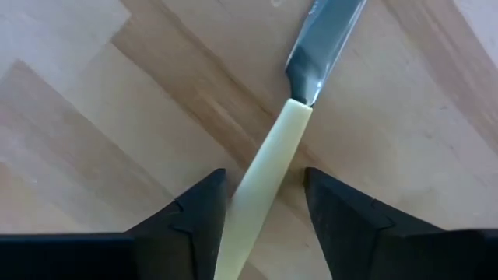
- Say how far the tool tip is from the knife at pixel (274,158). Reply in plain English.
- The knife at pixel (274,158) lies roughly 0.6 inches from the fingertips.
